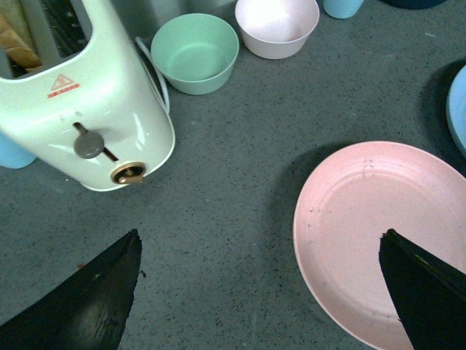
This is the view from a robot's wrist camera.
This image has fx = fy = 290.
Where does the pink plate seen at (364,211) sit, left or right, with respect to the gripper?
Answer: I'm going with right.
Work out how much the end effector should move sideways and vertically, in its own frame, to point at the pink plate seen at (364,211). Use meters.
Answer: Go 0.148 metres right and 0.136 metres down.
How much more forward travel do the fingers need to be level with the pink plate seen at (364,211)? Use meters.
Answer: 0.201 metres.
